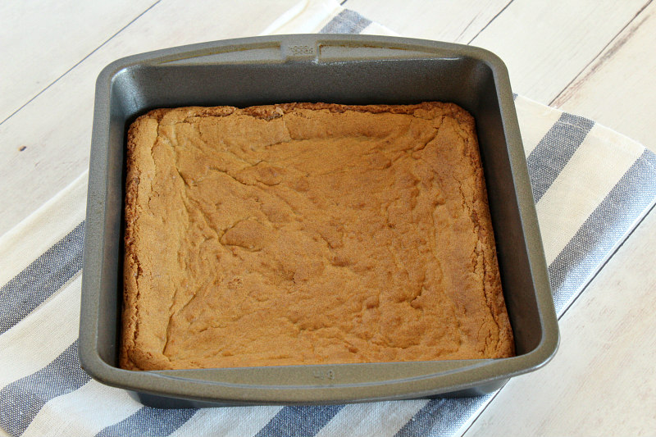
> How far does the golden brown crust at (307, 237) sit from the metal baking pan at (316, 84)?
9.8 cm
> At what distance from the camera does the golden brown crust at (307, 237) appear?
55.5 cm
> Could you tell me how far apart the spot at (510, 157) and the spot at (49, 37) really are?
35.9 cm
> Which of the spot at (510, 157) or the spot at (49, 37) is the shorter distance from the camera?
the spot at (510, 157)
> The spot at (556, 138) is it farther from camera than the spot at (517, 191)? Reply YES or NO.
YES
